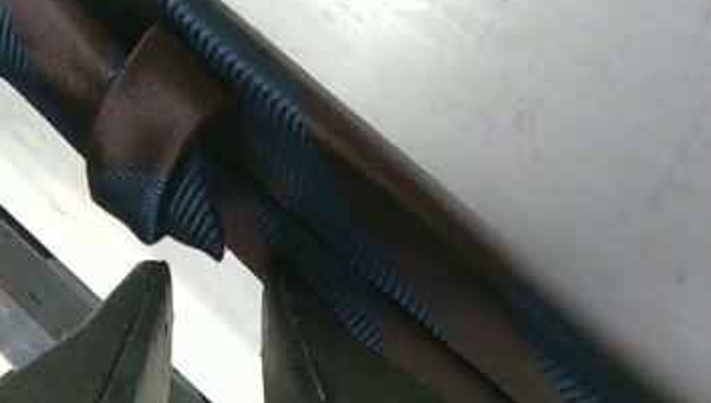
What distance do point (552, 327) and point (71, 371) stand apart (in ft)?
0.195

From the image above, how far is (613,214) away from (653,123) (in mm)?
15

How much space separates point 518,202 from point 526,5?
0.028 m

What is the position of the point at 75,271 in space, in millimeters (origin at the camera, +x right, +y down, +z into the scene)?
(-98, 24, 296)

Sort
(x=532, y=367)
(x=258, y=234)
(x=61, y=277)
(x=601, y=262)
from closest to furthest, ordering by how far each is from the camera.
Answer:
(x=601, y=262), (x=532, y=367), (x=258, y=234), (x=61, y=277)

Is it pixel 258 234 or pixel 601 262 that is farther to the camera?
pixel 258 234

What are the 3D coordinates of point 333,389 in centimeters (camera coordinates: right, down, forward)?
(-0.3, 1.9, 9.1)

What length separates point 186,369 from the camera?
287 mm

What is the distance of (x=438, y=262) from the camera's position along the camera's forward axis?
0.389 ft

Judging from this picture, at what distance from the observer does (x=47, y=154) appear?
0.725ft

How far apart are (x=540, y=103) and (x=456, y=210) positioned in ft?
0.085

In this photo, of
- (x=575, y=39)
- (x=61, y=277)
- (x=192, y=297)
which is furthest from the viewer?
(x=61, y=277)

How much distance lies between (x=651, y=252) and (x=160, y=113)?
0.219ft

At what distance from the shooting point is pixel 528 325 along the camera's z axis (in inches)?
4.54

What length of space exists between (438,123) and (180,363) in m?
0.207

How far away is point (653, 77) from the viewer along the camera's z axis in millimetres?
78

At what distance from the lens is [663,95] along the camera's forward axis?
0.079m

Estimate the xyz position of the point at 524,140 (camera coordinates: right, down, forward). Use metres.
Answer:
(0.017, -0.006, 0.094)

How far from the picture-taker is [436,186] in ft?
0.364

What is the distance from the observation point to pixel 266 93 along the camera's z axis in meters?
0.114

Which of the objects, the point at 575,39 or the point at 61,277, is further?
the point at 61,277

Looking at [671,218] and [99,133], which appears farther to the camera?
[99,133]

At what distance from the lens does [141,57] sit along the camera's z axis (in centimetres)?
12.0
